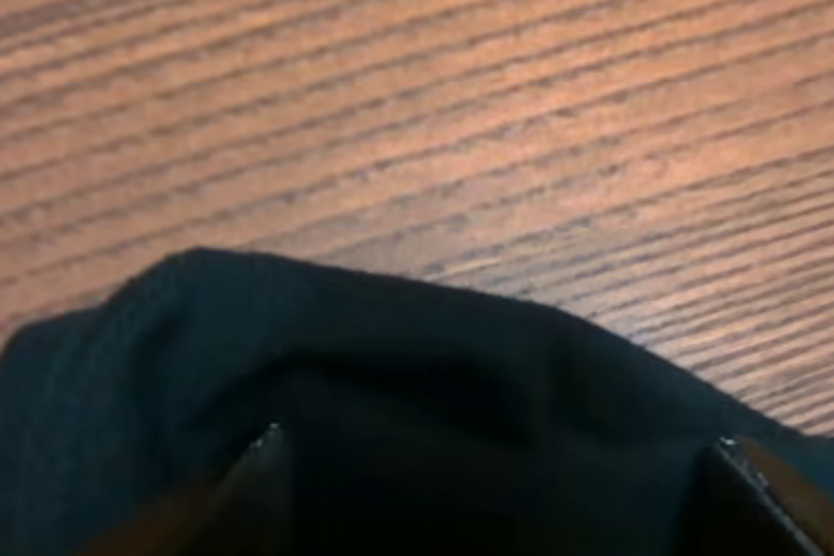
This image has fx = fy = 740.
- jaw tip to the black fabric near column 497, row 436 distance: 2 cm
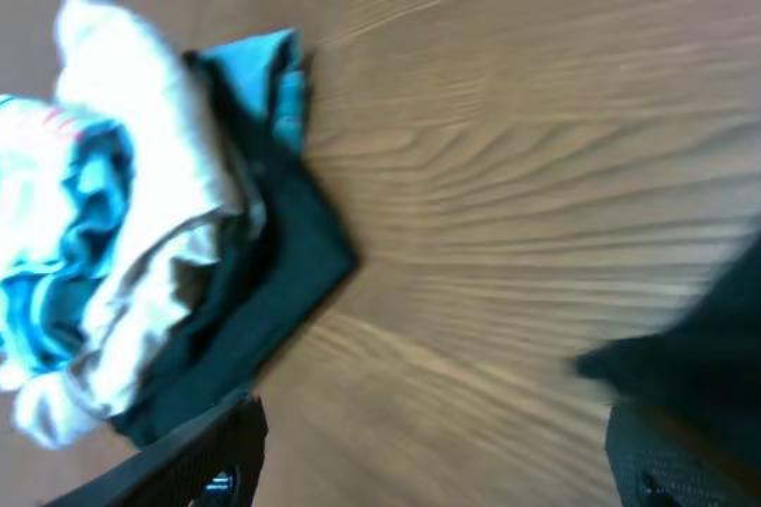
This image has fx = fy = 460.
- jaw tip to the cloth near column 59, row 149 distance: 30 cm
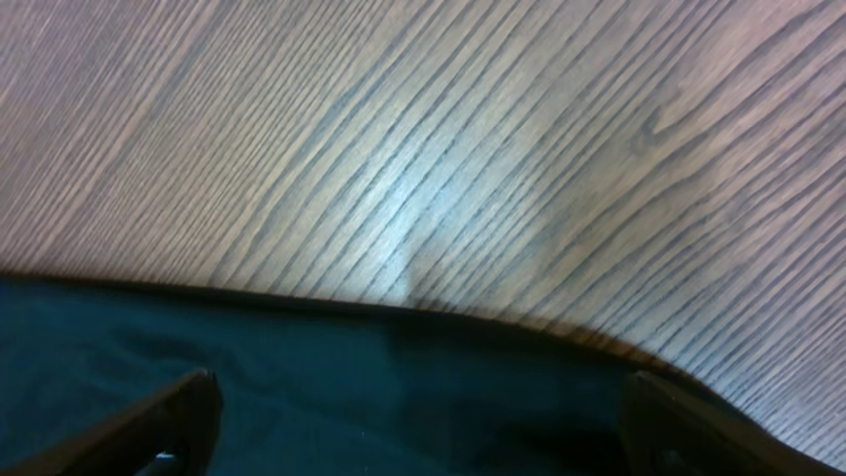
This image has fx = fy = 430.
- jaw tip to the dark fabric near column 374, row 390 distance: 14 cm
